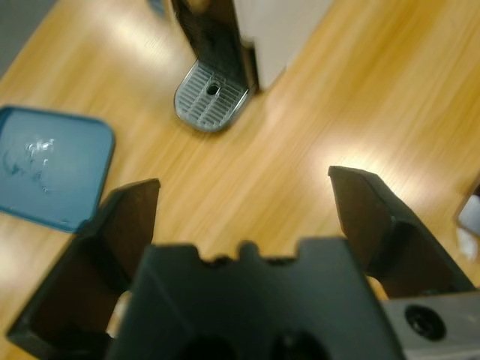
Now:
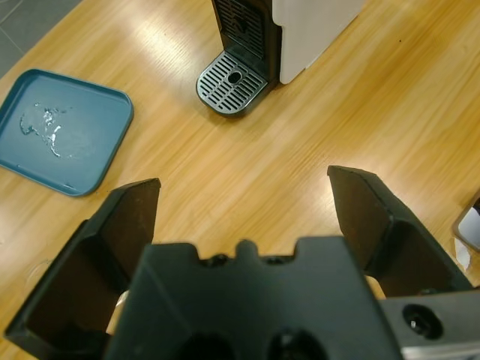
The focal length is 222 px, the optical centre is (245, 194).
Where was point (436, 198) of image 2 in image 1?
[435, 188]
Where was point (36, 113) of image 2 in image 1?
[18, 151]
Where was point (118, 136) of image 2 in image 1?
[104, 165]
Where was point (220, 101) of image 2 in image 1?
[202, 116]
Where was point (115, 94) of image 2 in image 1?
[93, 121]
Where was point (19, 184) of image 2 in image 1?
[16, 225]
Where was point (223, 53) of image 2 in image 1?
[197, 63]
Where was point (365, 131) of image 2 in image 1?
[356, 127]
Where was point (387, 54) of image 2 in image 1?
[371, 38]
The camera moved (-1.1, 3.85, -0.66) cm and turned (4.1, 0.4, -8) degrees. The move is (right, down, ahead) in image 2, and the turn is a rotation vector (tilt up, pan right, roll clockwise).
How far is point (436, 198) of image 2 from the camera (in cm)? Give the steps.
In image 1: (435, 188)
Lens distortion: small
Corrected for the turn = (435, 188) rotated by (-4.1, -0.4, 8) degrees = (431, 230)
Parallax in y = 230 - 198 = 32 px
Pixels from centre = 230 - 194 = 36 px
Depth = (focal length * move down - pixels from centre * move ahead) / parallax = (222 * 3.85 - 36 * (-0.66)) / 32 = (854.7 - (-23.76)) / 32 = 878.46 / 32 = 27.5 cm
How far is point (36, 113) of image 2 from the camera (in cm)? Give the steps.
In image 1: (18, 151)
Lens distortion: too large to triangulate
Depth by eye ~ 35.2 cm
